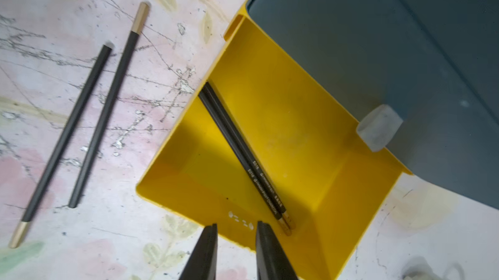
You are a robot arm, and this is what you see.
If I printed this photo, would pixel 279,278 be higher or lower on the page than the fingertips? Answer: lower
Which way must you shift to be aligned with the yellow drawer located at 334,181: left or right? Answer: right
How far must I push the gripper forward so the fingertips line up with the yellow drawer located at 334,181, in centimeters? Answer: approximately 12.1 cm
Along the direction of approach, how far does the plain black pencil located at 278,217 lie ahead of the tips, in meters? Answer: approximately 0.095 m
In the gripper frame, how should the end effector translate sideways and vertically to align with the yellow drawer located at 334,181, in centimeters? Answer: right: 11.2 cm, down: 8.0 cm
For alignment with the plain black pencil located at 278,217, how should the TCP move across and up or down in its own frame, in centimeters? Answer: right: 4.6 cm, down: 10.4 cm
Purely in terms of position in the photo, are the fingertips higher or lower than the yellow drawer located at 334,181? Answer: lower
